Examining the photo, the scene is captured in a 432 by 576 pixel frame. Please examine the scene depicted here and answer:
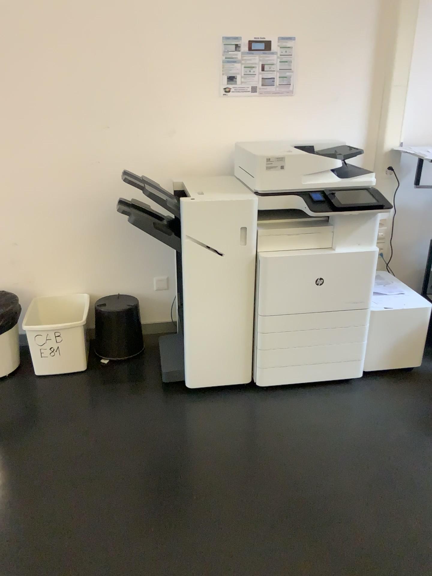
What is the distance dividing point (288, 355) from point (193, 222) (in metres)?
0.84

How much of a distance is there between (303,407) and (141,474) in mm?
862

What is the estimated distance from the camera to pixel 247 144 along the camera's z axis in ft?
7.89

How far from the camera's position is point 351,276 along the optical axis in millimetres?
2307

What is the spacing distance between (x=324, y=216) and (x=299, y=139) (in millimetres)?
716

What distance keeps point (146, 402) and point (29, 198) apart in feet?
4.21

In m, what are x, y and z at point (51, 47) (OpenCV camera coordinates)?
(-0.81, -1.17, 2.39)

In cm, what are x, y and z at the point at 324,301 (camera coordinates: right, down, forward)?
(53, 10, 233)

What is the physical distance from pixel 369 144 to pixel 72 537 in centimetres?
253

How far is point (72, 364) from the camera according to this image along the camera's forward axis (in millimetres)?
2631

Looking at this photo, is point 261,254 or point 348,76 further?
point 348,76

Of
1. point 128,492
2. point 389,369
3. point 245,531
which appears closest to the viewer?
point 245,531

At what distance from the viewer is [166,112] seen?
8.56ft

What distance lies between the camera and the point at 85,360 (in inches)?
111

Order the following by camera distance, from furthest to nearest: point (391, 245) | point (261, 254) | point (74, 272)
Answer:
point (391, 245), point (74, 272), point (261, 254)

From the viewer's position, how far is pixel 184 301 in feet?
7.41

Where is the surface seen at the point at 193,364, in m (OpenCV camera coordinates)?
(-0.11, 0.41, 2.39)

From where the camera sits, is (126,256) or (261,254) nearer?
(261,254)

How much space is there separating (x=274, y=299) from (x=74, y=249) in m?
1.25

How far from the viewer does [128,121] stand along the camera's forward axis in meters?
2.59

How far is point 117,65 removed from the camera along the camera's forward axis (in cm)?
247

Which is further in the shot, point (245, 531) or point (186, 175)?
point (186, 175)

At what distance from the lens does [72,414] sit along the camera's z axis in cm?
231
